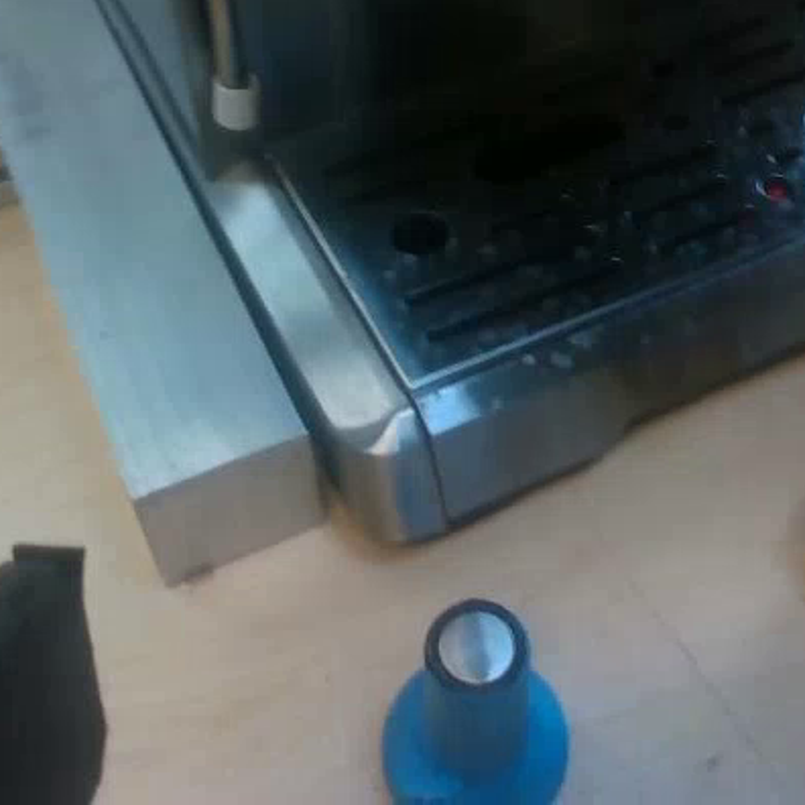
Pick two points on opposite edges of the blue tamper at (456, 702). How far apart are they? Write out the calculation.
Actual size ≈ 4.5 cm
Opposite edges: (393, 702), (560, 702)
Apparent size = 560 - 393 = 167 px
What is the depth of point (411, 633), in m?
0.360
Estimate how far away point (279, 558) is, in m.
0.375
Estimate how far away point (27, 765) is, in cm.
10.4
